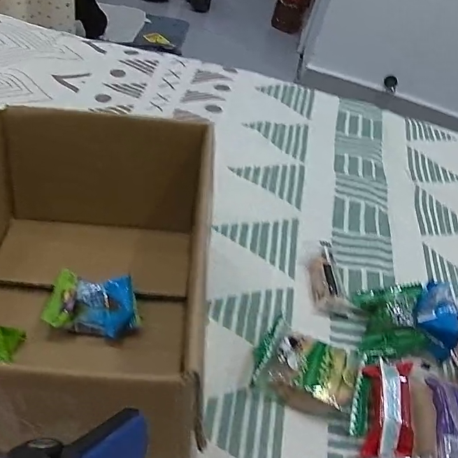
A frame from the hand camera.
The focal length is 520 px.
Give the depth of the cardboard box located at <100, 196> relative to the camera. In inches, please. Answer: 13.7 in.
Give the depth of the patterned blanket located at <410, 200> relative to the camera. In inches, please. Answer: 19.8 in.
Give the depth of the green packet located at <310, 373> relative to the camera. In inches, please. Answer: 12.4 in.
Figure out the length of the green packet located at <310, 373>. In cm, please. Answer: 6.8 cm.
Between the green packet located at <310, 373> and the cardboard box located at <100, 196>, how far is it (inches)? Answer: 7.6 in.
